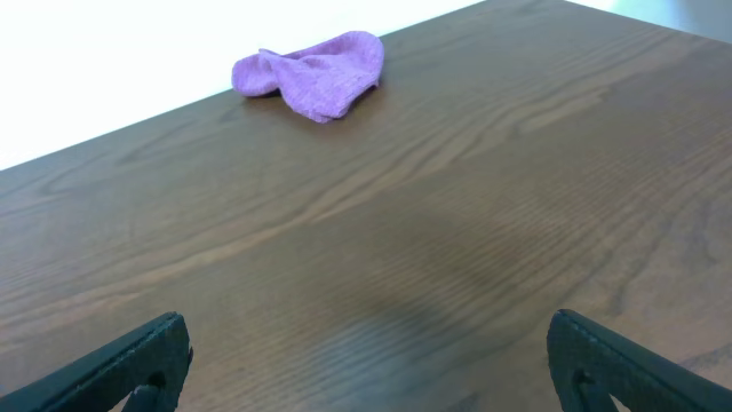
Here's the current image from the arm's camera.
Estimate the straight-line distance from the gripper tips to the cloth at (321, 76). Around 404 millimeters
